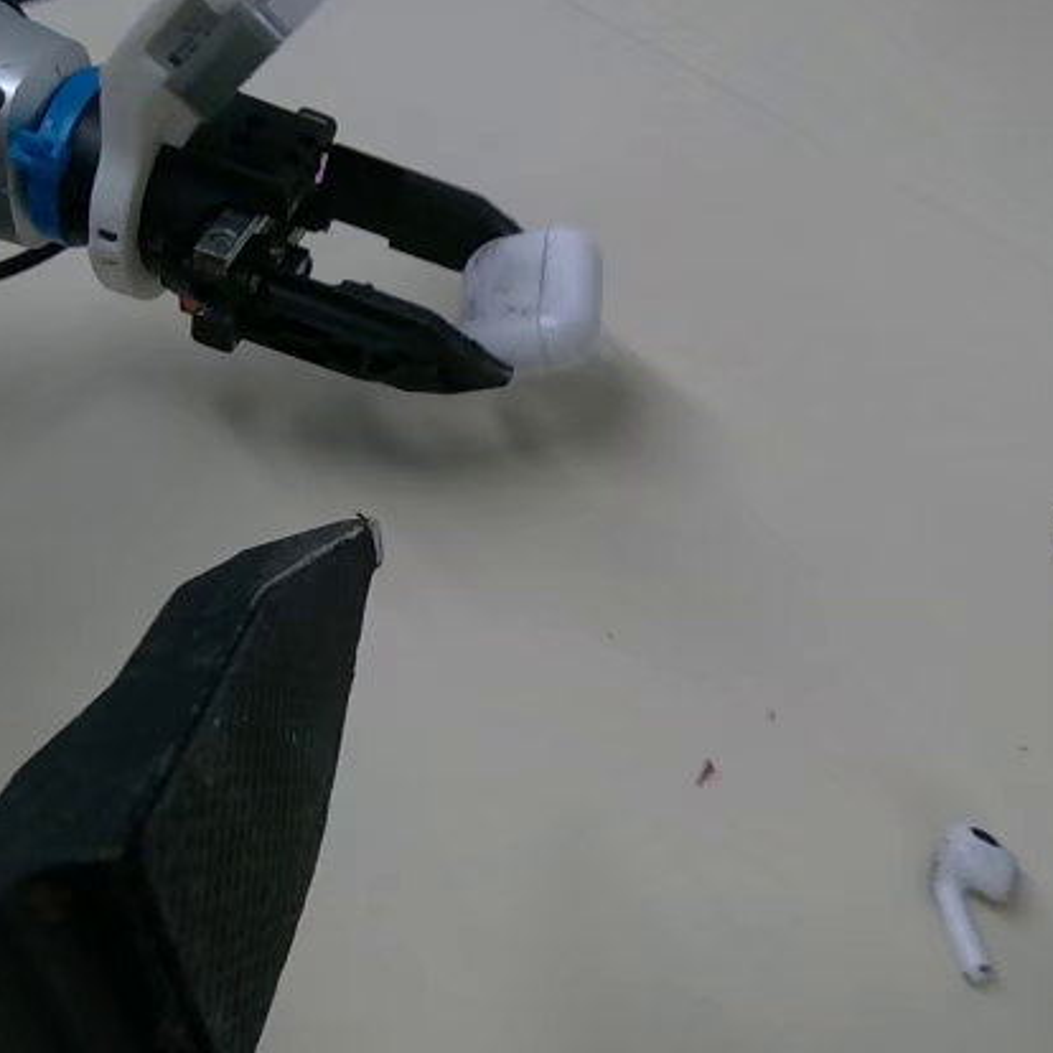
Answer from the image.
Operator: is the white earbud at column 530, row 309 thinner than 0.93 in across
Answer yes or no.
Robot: No.
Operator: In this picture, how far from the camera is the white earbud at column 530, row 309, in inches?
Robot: 11.4 in.
